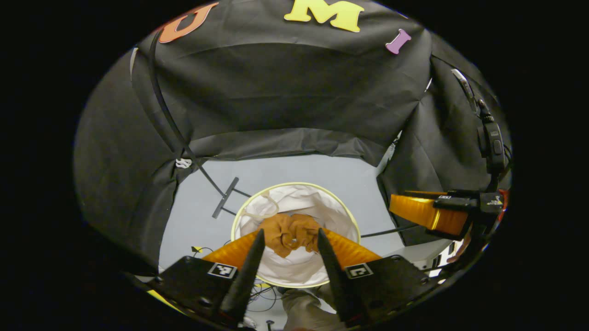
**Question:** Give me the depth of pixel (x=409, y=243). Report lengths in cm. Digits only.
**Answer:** 67.7

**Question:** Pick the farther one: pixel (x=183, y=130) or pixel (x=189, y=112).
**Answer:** pixel (x=183, y=130)

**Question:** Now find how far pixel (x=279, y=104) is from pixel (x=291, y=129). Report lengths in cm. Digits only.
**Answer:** 20.8

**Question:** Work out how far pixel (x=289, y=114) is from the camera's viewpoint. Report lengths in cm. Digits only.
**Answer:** 71.2

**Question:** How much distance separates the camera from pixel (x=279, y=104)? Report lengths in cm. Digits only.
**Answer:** 64.8

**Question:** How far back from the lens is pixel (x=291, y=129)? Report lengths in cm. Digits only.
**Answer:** 82.5

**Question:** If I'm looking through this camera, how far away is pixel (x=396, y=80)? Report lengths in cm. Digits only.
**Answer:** 49.9

